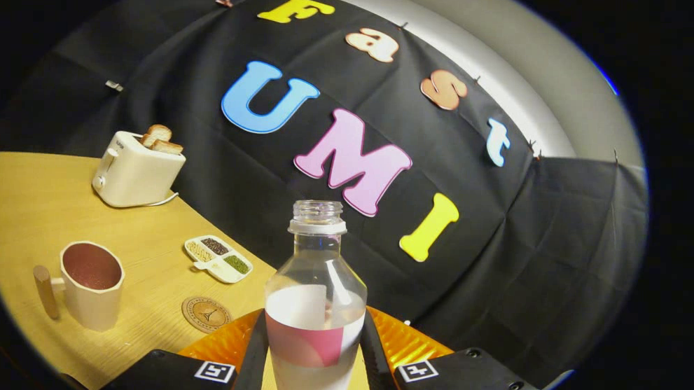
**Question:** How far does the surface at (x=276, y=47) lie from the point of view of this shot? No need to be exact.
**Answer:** 72 cm

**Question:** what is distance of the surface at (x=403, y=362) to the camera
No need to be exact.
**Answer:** 7 cm

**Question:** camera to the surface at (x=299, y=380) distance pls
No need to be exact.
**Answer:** 9 cm

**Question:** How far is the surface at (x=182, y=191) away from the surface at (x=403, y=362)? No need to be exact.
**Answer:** 86 cm

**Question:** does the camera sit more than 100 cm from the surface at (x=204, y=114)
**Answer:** no

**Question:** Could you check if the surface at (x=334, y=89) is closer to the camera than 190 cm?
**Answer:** yes

